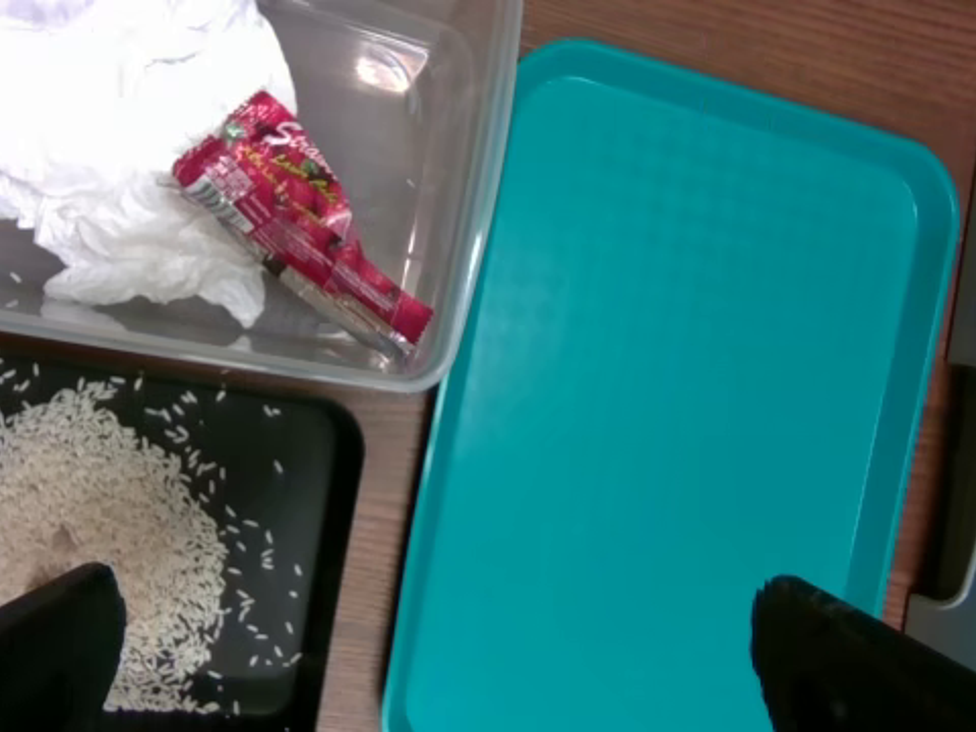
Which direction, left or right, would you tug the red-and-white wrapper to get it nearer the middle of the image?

right

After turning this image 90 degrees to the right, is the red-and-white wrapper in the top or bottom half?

top

